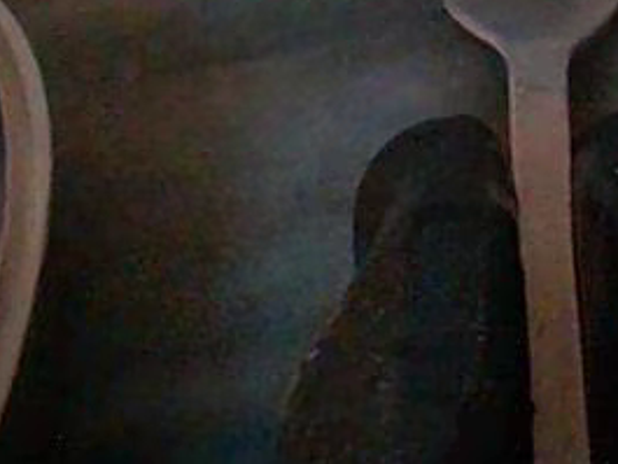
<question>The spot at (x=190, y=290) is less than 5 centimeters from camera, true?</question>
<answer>Nope</answer>
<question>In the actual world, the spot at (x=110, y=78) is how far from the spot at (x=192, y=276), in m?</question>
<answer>0.045 meters</answer>
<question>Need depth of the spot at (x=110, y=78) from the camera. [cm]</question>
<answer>15.3 centimeters</answer>
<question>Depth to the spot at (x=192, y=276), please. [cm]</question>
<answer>12.4 centimeters</answer>
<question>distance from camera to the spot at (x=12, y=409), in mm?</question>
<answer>109 millimeters</answer>
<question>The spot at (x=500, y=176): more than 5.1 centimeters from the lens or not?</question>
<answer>Yep</answer>
